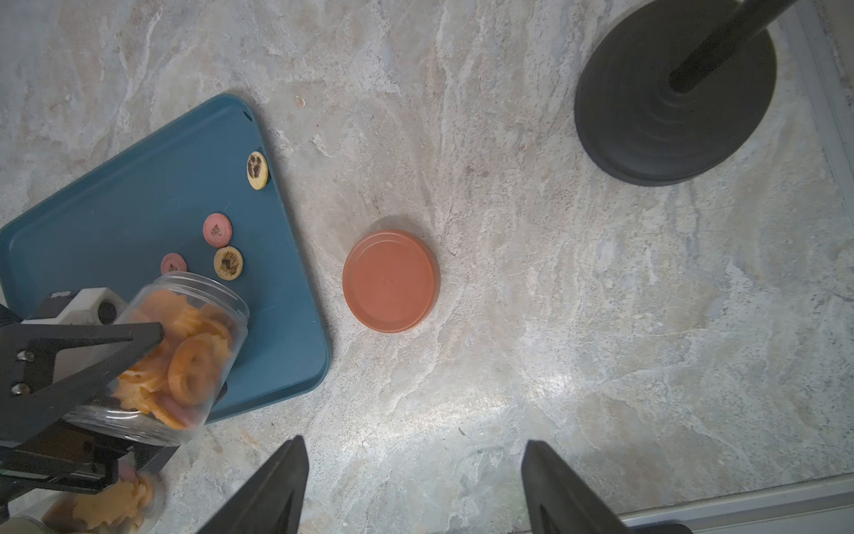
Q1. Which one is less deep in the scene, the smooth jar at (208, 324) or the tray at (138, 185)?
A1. the smooth jar

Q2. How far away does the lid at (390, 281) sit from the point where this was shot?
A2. 25.6 centimetres

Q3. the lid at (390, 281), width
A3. 8.5 centimetres

